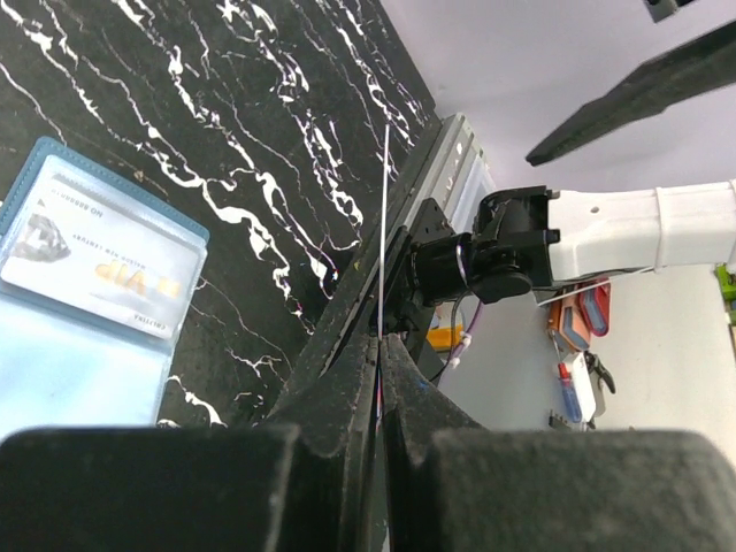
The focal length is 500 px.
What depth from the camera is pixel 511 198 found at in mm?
440

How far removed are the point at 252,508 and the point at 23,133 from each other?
289 mm

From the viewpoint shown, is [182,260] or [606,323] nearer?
[182,260]

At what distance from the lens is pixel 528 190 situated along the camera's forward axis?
438mm

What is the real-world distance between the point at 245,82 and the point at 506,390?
0.47 m

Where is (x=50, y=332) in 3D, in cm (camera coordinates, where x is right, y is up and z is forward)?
(-14.8, -2.7, 23.6)

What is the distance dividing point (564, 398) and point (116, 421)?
71.7 cm

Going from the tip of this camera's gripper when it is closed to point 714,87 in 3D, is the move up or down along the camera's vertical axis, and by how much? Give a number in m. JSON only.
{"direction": "up", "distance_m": 0.080}

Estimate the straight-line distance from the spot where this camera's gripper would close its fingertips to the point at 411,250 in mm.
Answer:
362

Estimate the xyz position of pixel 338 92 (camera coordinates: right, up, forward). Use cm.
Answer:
(-2.7, 17.5, 47.8)

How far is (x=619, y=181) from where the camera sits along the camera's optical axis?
0.68 meters

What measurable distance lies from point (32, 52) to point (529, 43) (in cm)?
52.2

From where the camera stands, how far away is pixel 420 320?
49.1 centimetres

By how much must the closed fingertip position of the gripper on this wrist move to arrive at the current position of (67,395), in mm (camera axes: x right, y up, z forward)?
(-143, -37, 86)

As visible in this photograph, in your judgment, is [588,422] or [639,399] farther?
[639,399]

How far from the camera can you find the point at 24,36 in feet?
0.86

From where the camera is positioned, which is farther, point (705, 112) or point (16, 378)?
point (705, 112)

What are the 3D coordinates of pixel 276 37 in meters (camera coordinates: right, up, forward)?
(-0.076, 0.201, 0.422)

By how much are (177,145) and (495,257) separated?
10.27 inches

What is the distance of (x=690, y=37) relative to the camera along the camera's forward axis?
53.3 centimetres

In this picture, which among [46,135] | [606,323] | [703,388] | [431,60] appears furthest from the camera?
[703,388]

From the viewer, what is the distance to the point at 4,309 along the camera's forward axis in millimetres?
223

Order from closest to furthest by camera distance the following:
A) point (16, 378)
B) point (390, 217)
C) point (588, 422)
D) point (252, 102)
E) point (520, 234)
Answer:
point (16, 378) → point (252, 102) → point (520, 234) → point (390, 217) → point (588, 422)

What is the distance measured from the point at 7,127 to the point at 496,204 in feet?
1.16

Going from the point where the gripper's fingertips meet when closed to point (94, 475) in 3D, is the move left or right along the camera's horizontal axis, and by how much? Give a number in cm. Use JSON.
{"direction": "left", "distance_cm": 2.1}

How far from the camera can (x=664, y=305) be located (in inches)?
104.60

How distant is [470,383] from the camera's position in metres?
0.56
